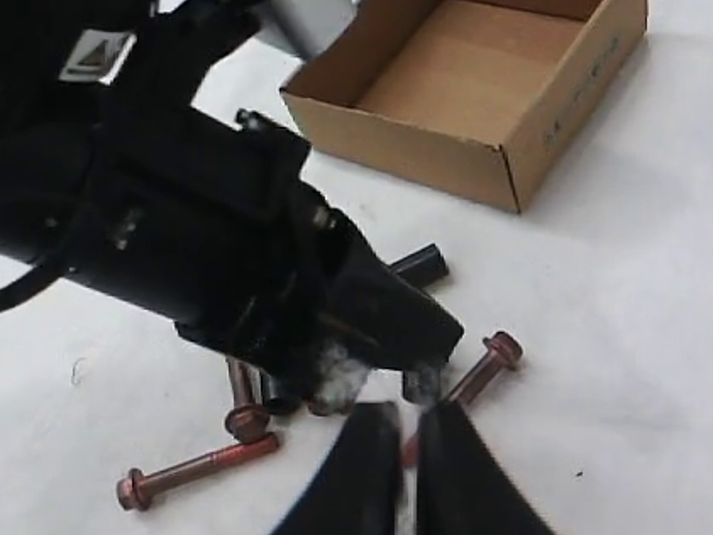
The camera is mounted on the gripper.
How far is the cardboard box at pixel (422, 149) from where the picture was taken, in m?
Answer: 0.434 m
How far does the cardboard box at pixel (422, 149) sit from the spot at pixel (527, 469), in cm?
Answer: 17.3 cm
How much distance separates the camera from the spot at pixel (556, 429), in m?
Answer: 0.359 m
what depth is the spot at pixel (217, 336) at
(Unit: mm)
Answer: 273 mm
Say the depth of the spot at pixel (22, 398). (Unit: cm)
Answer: 46.3 cm
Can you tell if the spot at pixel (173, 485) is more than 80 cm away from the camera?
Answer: no
